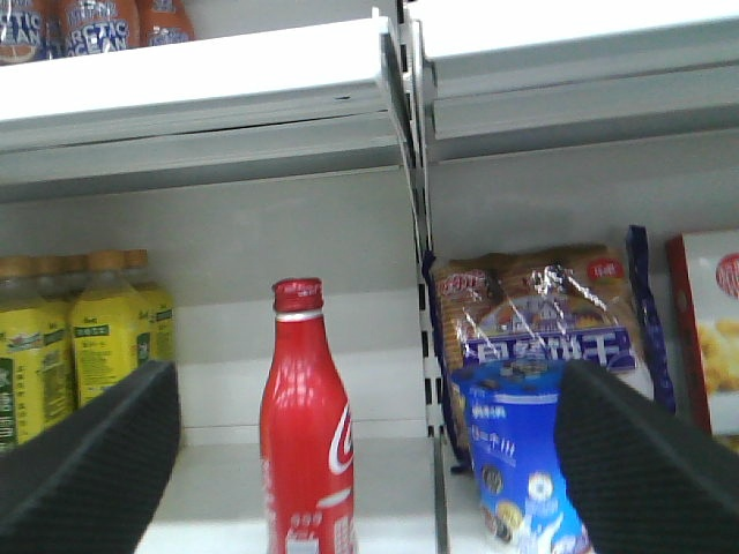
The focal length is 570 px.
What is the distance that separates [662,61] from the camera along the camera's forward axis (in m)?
0.289

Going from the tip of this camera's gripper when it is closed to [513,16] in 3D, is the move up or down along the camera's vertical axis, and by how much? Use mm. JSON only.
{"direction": "up", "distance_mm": 132}

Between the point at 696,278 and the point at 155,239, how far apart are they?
0.543m

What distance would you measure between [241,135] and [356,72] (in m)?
0.161

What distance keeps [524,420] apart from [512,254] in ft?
0.728

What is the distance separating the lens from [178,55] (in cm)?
27.3

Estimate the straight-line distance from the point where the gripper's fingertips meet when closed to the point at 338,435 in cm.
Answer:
21.2

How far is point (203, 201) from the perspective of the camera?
0.627m

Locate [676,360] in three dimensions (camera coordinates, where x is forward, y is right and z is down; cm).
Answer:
(54.7, 29.4, 9.6)

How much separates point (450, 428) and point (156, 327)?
12.07 inches

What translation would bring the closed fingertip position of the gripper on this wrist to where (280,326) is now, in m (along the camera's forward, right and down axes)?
(0.204, -0.050, 0.007)

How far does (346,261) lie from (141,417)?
1.692 feet

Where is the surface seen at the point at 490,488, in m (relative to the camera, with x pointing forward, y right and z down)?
(0.369, 0.079, 0.147)

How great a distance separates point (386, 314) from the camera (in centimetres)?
60.5

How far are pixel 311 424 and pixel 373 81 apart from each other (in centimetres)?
18.4

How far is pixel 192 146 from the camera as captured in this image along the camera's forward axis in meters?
0.425

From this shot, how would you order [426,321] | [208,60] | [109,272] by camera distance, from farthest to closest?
[426,321], [109,272], [208,60]

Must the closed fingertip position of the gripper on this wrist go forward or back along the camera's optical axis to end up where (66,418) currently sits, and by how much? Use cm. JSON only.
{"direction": "back", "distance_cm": 3.0}

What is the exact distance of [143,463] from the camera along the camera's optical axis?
9.4 cm

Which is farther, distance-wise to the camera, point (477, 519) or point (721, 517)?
point (477, 519)

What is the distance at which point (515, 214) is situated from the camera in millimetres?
581

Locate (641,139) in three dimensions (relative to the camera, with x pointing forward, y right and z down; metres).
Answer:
(0.561, 0.268, -0.119)

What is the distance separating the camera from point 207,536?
0.434 metres

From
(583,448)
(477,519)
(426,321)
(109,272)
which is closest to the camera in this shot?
(583,448)

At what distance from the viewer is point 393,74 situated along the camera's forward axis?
0.316 meters

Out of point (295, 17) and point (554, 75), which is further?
point (295, 17)

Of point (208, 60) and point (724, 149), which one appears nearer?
point (208, 60)
